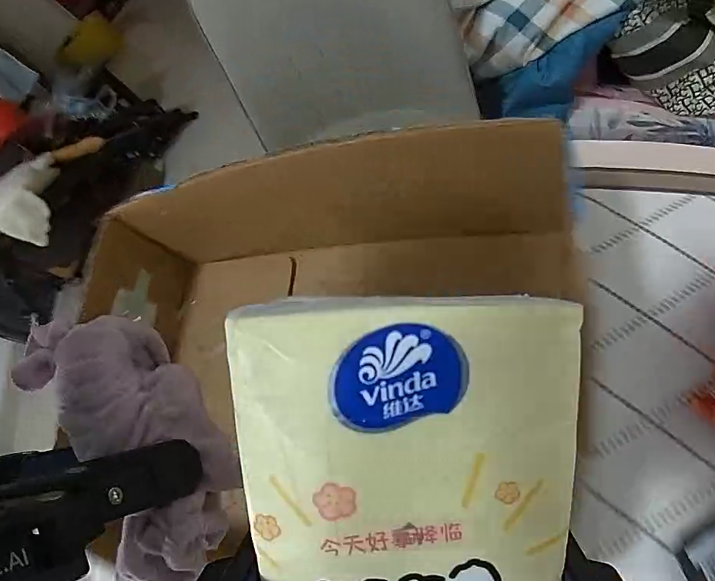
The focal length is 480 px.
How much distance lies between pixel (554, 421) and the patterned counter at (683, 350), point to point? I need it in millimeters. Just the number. 180
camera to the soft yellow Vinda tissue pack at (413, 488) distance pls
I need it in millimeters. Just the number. 76
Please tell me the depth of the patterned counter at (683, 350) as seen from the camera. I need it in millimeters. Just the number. 199
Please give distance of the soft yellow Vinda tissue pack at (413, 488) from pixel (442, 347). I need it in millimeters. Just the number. 25
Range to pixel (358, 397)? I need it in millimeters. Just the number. 78
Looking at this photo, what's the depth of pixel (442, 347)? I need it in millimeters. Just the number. 76
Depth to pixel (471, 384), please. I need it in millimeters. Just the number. 75
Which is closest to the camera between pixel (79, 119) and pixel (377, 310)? pixel (377, 310)
